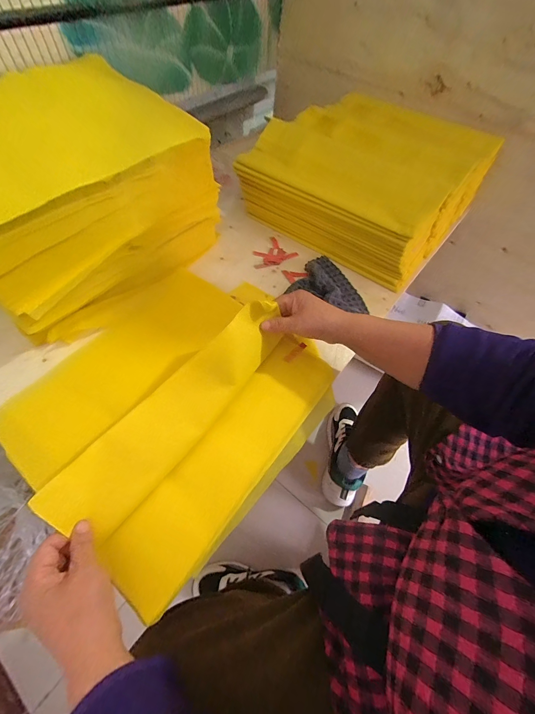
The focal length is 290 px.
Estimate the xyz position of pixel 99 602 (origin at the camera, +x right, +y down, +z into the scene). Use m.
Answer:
(-0.146, 0.213, 0.253)

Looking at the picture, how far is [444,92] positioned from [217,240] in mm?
606

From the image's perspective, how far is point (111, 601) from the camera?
262mm

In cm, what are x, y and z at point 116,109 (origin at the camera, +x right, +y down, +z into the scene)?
(-20.6, -33.7, 39.7)

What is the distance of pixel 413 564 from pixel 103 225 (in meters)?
0.495

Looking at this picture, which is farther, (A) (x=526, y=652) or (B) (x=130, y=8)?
(B) (x=130, y=8)

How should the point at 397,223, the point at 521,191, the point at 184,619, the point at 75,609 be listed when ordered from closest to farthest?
the point at 75,609 → the point at 184,619 → the point at 397,223 → the point at 521,191

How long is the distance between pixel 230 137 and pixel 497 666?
1189mm

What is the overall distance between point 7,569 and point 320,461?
72.8 centimetres

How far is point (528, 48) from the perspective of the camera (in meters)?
0.528

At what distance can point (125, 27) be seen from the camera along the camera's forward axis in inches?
20.42

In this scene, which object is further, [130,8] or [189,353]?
[130,8]

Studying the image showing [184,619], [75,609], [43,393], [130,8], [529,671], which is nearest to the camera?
[529,671]

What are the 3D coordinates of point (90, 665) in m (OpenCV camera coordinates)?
(-0.137, 0.239, 0.225)

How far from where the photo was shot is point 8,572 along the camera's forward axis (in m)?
0.602

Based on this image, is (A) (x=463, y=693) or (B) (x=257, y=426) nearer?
(A) (x=463, y=693)

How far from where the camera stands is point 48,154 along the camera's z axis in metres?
0.358

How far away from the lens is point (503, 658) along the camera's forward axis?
0.501 ft

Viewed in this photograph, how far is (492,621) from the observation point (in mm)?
164

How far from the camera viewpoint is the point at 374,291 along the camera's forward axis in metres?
0.545

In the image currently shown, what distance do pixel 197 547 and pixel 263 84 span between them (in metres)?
1.143

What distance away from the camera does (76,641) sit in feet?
0.744

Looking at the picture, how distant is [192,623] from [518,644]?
0.301 meters
